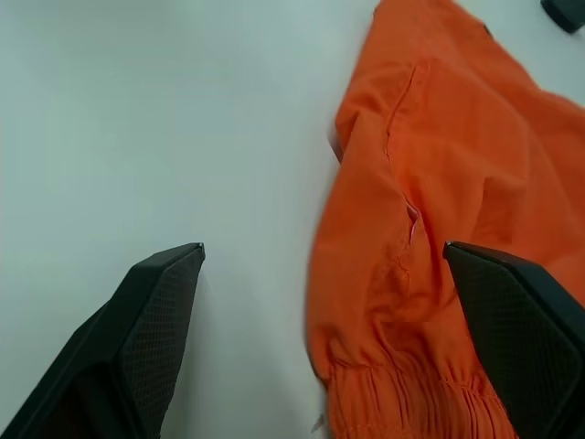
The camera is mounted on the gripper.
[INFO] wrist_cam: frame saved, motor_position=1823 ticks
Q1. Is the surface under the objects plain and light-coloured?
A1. Yes, it is.

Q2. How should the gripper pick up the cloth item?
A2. Pinch a raised fold of the fabric gently and lift it slowly so it doesn't slip or snag.

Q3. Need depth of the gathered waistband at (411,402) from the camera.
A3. Its depth is about 10.6 centimetres.

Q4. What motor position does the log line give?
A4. 1823 ticks

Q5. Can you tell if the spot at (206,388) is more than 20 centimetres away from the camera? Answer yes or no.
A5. No

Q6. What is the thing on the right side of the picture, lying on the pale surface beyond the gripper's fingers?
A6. It is a piece of orange fabric, probably a garment, with a gathered edge.

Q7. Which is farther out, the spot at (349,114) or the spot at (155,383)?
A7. The spot at (349,114) is deeper.

